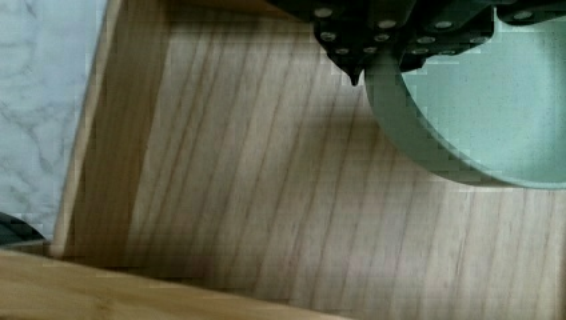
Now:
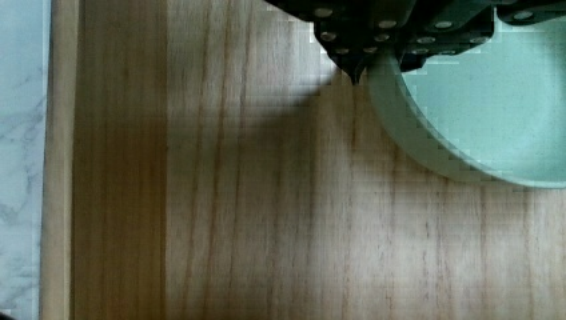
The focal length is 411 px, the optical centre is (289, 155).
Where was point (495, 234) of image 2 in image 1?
[332, 239]
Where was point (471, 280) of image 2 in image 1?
[311, 263]
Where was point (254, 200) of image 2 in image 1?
[192, 189]
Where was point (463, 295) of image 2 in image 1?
[304, 271]
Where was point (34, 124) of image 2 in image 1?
[72, 111]
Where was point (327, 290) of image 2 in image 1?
[224, 251]
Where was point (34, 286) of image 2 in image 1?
[54, 213]
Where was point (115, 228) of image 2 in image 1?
[102, 191]
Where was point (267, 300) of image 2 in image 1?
[187, 250]
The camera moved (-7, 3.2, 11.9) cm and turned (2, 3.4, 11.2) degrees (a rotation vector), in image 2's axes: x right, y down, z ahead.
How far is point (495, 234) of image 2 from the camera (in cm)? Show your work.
Match in image 1: (332, 239)
Lens distortion: small
With the camera's turn undone = (332, 239) rotated by (-2, -3.4, -11.2) degrees = (325, 246)
Disparity in x = 325 - 495 = -170 px
Pixels from centre = 325 - 289 = 36 px
Depth = (focal length × move right - pixels from centre × move ahead) / disparity = (411 × (-7) - 36 × 11.9) / (-170) = (-2877 - 428.4) / (-170) = -3305.4 / (-170) = 19.4 cm
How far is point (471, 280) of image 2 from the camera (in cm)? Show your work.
Match in image 1: (311, 263)
Lens distortion: small
With the camera's turn undone = (311, 263) rotated by (-2, -3.4, -11.2) degrees = (309, 274)
Disparity in x = 309 - 471 = -162 px
Pixels from centre = 309 - 289 = 20 px
Depth = (focal length × move right - pixels from centre × move ahead) / disparity = (411 × (-7) - 20 × 11.9) / (-162) = (-2877 - 238) / (-162) = -3115 / (-162) = 19.2 cm
